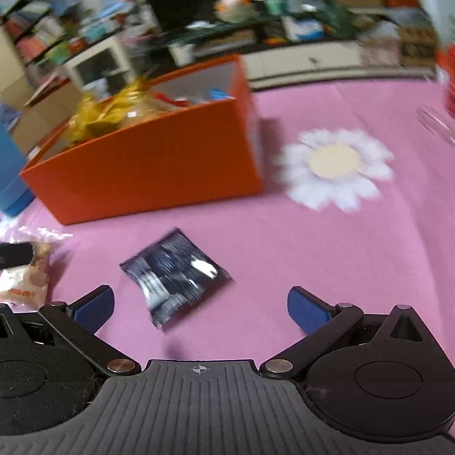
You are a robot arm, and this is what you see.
Operator: how far is the orange box at pixel (154, 162) from the pink tablecloth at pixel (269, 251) in real life
Robot: ~129 mm
Operator: How wide must the gripper open to fit around the dark packet?
Robot: ~58 mm
Operator: Say the depth of the dark packet.
Robot: ~202 mm
Operator: If you measured from the camera, would the pink tablecloth or the orange box be closer?
Robot: the pink tablecloth
